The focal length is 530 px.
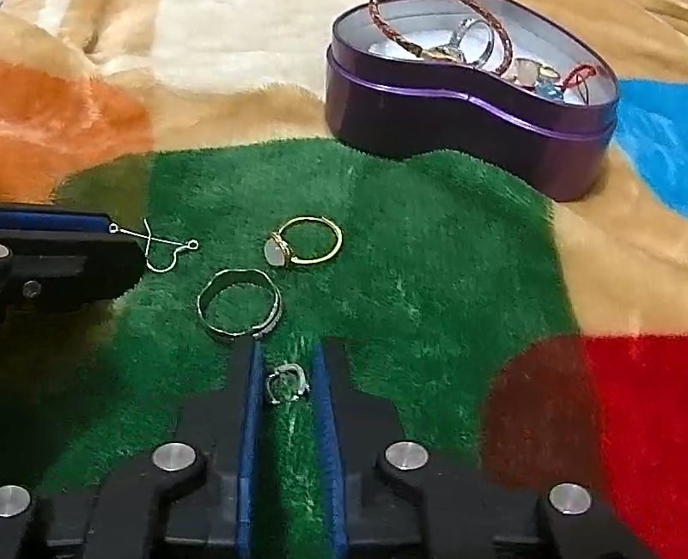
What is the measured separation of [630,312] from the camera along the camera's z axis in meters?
0.13

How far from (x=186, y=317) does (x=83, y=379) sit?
31 millimetres

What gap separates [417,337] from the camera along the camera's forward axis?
0.426 ft

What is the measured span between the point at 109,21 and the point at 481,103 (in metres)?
0.20

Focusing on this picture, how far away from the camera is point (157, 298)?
0.441 ft

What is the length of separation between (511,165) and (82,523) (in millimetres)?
145

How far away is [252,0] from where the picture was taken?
0.25m

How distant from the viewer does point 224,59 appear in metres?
0.21

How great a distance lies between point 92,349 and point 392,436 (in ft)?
0.25

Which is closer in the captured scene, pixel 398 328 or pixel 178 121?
pixel 398 328

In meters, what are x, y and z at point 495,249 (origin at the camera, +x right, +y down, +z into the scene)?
(0.042, -0.008, 0.143)

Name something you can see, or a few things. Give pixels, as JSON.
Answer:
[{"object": "small ring", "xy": [287, 379]}]

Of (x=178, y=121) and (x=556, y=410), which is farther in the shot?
(x=178, y=121)

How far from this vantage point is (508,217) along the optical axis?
0.15 m

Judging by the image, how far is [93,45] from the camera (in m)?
0.22

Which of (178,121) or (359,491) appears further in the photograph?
(178,121)

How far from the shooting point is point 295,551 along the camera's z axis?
0.313 feet

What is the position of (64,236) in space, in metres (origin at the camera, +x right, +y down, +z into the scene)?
(-0.070, -0.010, 0.120)
